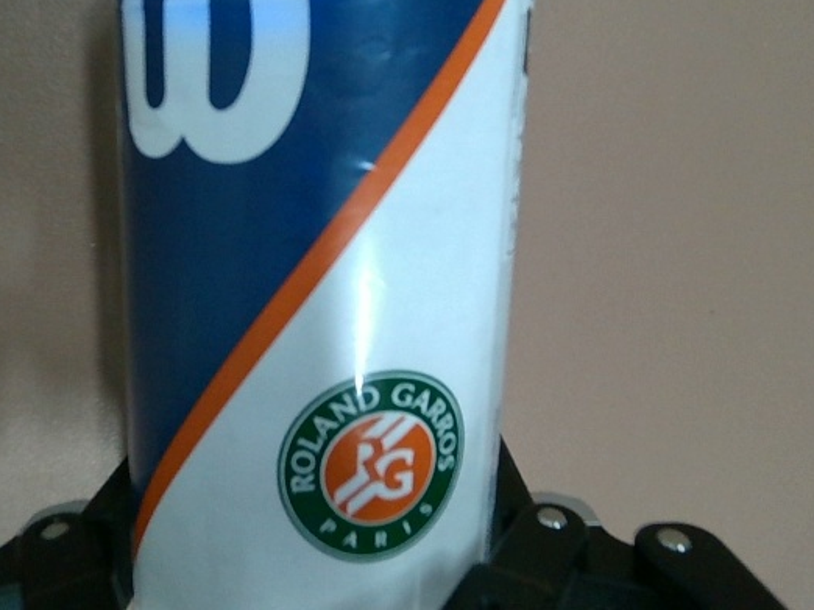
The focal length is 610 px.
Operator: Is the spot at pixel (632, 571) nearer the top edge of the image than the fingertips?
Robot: no
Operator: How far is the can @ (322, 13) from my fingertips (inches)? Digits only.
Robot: 4.8
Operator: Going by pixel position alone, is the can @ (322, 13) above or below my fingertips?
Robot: above
